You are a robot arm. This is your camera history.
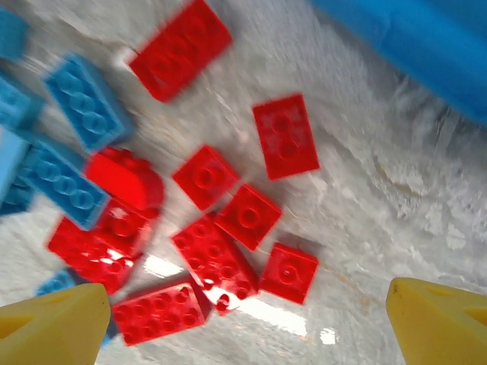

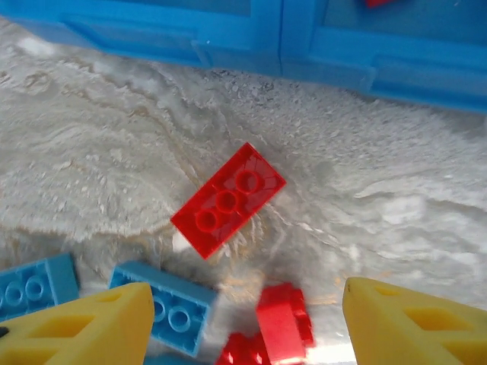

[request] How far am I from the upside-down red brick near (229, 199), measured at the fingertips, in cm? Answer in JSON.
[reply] {"value_cm": 8}
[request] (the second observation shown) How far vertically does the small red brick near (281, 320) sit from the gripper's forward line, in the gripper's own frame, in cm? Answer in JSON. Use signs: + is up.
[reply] {"up_cm": -6}
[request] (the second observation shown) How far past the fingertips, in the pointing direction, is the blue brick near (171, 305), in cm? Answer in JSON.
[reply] {"value_cm": 6}
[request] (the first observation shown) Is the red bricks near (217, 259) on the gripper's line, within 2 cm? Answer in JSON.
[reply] {"value": false}
